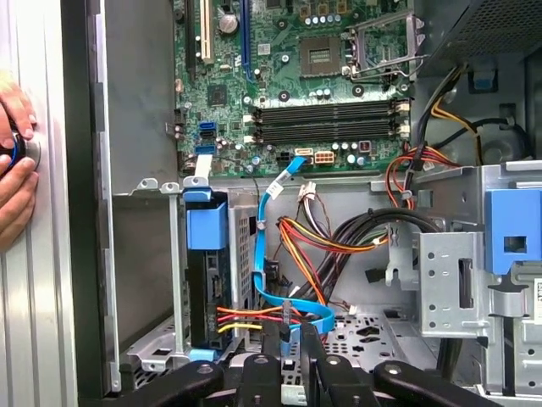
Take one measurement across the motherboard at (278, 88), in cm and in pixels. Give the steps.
True span ≈ 24.1 cm
Edge pixels: (176, 88), (409, 88)
Span in the image = 409 - 176 = 233 px
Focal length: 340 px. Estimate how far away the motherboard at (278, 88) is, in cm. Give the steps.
Distance from the camera = focal length * true span / span in the image = 340 * 24.1 / 233 = 35.2 cm
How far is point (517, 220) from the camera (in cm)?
17.5
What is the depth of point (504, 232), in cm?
17.6
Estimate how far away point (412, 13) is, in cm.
30.5
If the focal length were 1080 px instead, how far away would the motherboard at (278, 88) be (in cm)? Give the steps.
Distance from the camera = focal length * true span / span in the image = 1080 * 24.1 / 233 = 111.7 cm
